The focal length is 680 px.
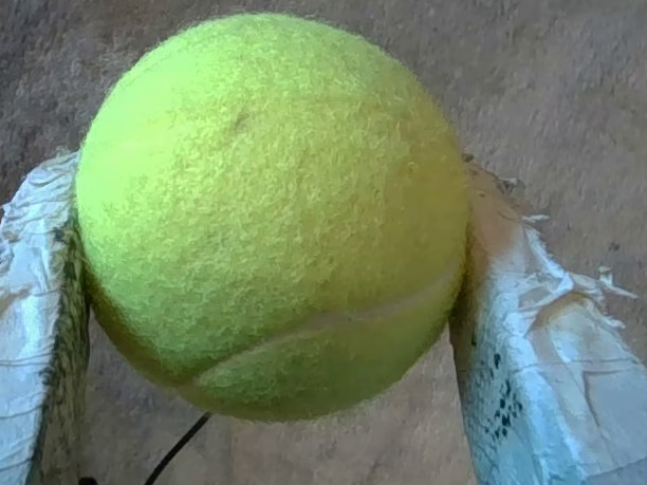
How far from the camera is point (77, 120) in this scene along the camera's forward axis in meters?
0.516

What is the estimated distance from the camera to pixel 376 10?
55.0cm

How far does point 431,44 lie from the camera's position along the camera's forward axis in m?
0.561

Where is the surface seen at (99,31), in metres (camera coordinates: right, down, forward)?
(-0.178, -0.168, 0.513)

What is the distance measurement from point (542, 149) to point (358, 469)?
30.3 centimetres

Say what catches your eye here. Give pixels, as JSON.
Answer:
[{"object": "fuzzy yellow-green tennis ball", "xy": [269, 235]}]

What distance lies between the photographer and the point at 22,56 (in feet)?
1.656

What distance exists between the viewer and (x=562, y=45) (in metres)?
0.579

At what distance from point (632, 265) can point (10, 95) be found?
527 mm

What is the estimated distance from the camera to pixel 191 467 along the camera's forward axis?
0.560 metres

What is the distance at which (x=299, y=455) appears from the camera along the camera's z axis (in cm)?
57.4

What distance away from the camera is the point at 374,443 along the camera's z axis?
1.917 ft

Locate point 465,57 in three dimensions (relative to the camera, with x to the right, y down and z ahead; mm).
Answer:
(111, -149, 566)
